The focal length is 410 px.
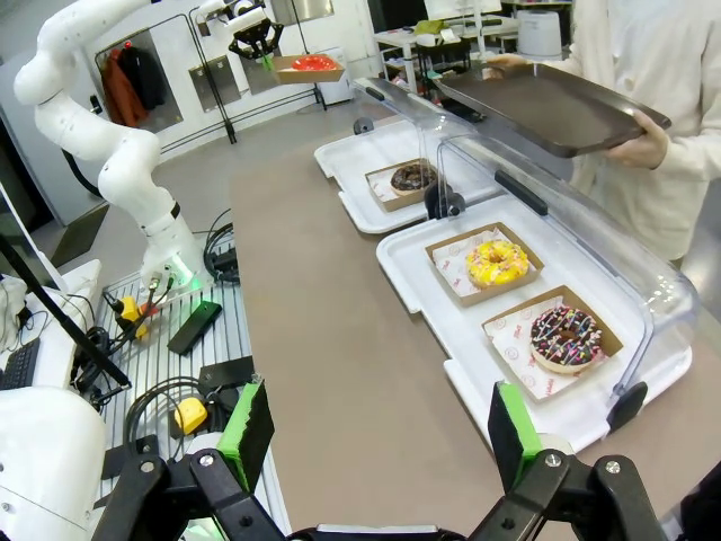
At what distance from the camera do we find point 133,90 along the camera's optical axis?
323.4cm

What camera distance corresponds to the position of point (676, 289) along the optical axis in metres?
0.314

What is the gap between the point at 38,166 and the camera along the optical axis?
125.95 inches

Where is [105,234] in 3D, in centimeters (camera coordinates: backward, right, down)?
(-302.7, -220.0, -38.4)

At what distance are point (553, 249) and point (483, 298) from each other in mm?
163

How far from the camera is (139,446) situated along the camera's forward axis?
65.0 cm

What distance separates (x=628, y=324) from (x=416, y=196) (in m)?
0.457

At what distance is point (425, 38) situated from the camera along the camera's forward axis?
2.626m

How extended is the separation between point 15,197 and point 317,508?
494.5cm

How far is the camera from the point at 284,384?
549mm

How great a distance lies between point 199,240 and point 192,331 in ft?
1.219

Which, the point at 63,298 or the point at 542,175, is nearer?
the point at 542,175

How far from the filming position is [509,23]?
9.111ft

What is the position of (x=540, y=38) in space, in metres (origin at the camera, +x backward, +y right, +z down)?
(-2.657, 1.433, -1.928)

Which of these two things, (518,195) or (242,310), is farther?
(242,310)

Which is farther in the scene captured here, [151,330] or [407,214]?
[151,330]

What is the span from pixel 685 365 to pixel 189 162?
4084mm

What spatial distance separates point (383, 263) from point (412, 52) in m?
2.809

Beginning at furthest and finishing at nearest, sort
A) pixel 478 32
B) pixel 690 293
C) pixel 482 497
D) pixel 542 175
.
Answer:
pixel 478 32, pixel 542 175, pixel 482 497, pixel 690 293

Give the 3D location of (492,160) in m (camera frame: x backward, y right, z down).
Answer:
(-0.498, 0.171, -0.155)

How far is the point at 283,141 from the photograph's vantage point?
344.4cm

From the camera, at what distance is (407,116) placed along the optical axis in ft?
2.207

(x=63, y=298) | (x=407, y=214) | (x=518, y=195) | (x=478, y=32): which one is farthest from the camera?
(x=478, y=32)
